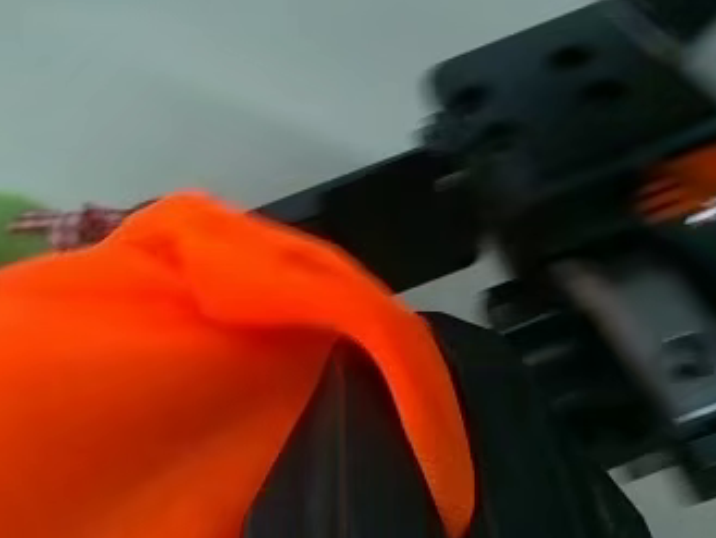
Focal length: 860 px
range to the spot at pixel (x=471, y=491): 0.067 m
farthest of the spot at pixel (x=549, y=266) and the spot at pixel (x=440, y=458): the spot at pixel (x=549, y=266)
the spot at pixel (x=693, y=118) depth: 0.112 m
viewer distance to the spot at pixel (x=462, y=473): 0.068 m
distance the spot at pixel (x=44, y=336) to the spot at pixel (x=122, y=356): 0.010 m
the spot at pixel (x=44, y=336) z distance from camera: 0.098 m
